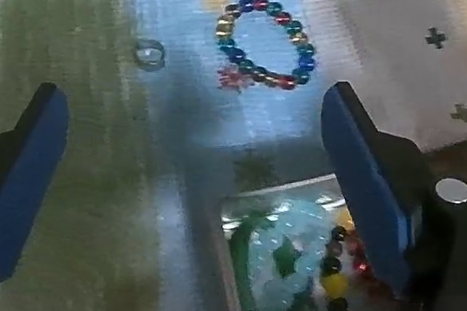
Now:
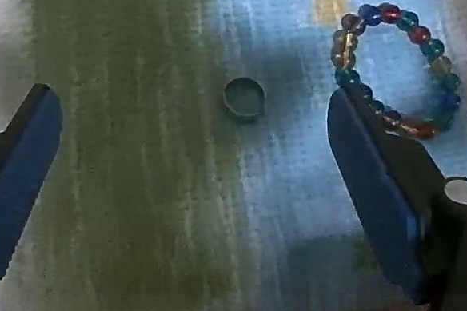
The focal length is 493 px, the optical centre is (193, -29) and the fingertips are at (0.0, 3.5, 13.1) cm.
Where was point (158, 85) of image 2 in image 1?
[89, 46]
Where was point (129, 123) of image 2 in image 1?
[67, 68]
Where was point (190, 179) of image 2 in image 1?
[110, 106]
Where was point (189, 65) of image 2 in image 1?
[112, 35]
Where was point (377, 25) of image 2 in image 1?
[251, 12]
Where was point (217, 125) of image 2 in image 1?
[130, 72]
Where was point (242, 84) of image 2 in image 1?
[149, 46]
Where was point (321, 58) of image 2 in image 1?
[208, 32]
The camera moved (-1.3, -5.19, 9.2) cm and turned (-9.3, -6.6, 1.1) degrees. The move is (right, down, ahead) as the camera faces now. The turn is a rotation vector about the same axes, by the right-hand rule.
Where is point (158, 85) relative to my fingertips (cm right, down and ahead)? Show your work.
Same point in image 1: (89, 46)
Lens distortion: small
With the camera's turn undone = (89, 46) rotated by (9.3, 6.6, -1.1) degrees = (149, -34)
Parallax in y = -34 - 85 = -119 px
Pixels from centre = -34 - (-29) = -5 px
Depth = (focal length * move down - pixels from centre * move ahead) / parallax = (493 * (-5.19) - (-5) * 9.2) / (-119) = (-2558.67 - (-46)) / (-119) = -2512.67 / (-119) = 21.1 cm
Right of the camera = (x - centre x) * depth / focal length = (158 - 193) * 21.1 / 493 = -1.5 cm
Down from the camera = (y - centre y) * depth / focal length = (85 - (-29)) * 21.1 / 493 = 4.9 cm
Offset = (right, down, depth) - fingertips = (-1.5, 4.9, 21.1) - (0.0, 3.5, 13.1) = (-1.5, 1.4, 8.0) cm
If I closed now, would that point be between the fingertips? no
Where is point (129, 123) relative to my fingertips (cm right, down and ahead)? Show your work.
Same point in image 1: (67, 68)
Lens distortion: small
With the camera's turn undone = (67, 68) rotated by (9.3, 6.6, -1.1) degrees = (129, -13)
Parallax in y = -13 - 123 = -136 px
Pixels from centre = -13 - (-29) = 16 px
Depth = (focal length * move down - pixels from centre * move ahead) / parallax = (493 * (-5.19) - 16 * 9.2) / (-136) = (-2558.67 - 147.2) / (-136) = -2705.87 / (-136) = 19.9 cm
Right of the camera ~ -2.7 cm
Down from the camera ~ 6.4 cm
Offset = (right, down, depth) - fingertips = (-2.7, 6.4, 19.9) - (0.0, 3.5, 13.1) = (-2.7, 2.9, 6.8) cm
If I closed now, would that point be between the fingertips? no
